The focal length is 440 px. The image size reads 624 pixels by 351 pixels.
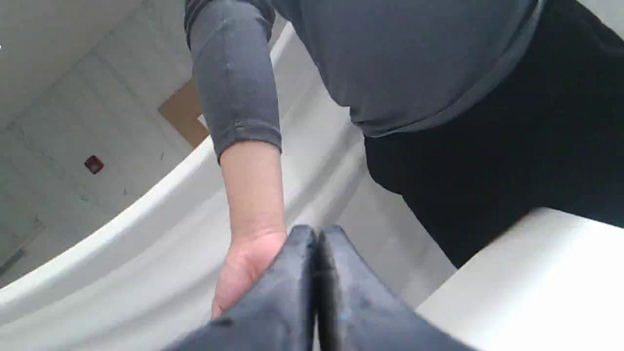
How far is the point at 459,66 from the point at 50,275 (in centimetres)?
86.8

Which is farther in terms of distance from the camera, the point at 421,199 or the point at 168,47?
the point at 168,47

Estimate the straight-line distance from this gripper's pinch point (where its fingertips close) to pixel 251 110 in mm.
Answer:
327

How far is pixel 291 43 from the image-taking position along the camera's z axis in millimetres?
1049

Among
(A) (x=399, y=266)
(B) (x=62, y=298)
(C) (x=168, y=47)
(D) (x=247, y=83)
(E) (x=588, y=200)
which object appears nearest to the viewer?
(D) (x=247, y=83)

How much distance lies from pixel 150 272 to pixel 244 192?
2.254 ft

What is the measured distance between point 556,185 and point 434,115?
0.609 ft

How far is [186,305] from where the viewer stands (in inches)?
40.04

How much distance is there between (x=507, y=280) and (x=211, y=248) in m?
0.648

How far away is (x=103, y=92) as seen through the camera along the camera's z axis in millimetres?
2792

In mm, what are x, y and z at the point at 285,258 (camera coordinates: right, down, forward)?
(-7, 23, 95)

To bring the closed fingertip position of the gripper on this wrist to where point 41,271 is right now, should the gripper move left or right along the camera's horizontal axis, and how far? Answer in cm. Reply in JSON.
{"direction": "left", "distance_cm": 55.4}

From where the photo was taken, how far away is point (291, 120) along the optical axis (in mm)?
1070

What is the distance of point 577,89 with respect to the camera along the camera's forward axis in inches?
21.34

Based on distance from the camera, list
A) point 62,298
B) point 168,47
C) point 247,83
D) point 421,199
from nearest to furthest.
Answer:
1. point 247,83
2. point 421,199
3. point 62,298
4. point 168,47

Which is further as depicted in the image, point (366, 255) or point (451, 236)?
point (366, 255)

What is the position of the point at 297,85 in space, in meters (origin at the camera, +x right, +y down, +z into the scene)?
(-0.047, -0.156, 1.071)

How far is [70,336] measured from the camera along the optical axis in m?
0.942

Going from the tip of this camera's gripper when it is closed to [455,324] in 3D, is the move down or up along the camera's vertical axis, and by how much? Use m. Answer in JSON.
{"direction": "down", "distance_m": 0.198}

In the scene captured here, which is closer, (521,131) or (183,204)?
(521,131)

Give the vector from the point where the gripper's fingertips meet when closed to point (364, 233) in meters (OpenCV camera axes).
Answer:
(0.120, 0.181, 0.993)

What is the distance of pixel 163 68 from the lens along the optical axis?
285.0 centimetres

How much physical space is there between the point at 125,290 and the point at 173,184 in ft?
0.830

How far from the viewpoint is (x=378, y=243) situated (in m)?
1.140

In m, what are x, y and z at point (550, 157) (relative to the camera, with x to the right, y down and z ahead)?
(0.301, 0.010, 0.575)

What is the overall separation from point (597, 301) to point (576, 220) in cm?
15.4

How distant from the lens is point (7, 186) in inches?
106.52
